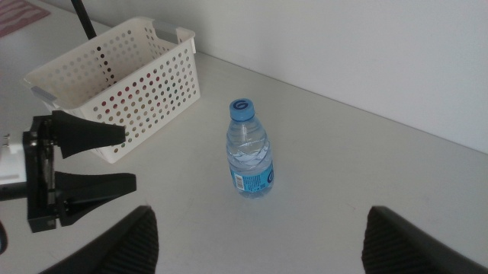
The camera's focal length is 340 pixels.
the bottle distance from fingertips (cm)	34
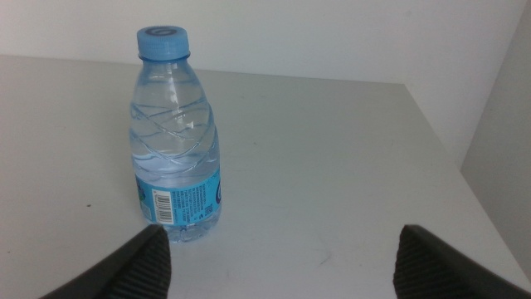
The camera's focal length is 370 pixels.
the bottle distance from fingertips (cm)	16
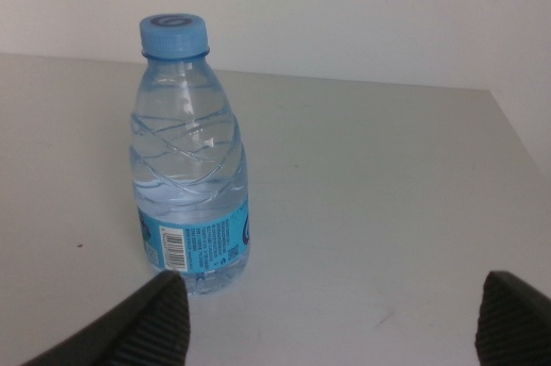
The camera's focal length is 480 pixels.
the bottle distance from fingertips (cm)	15
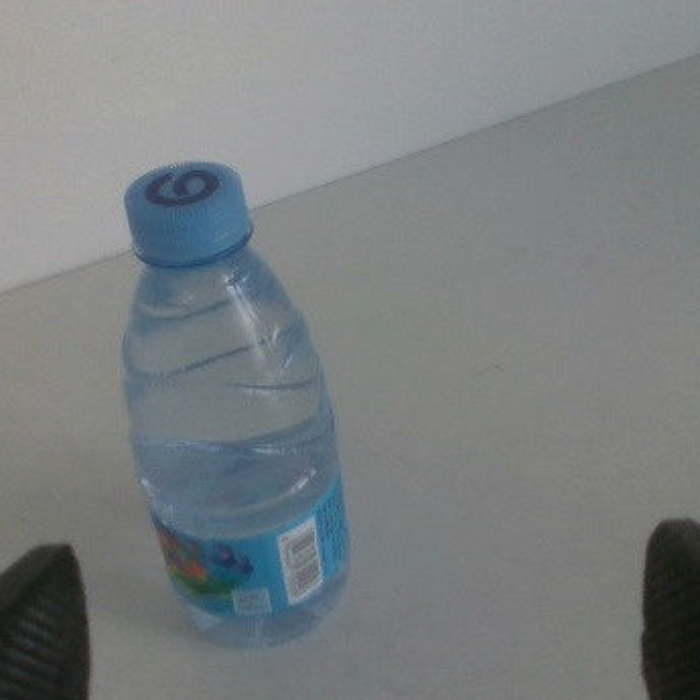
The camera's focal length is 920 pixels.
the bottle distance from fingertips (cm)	14
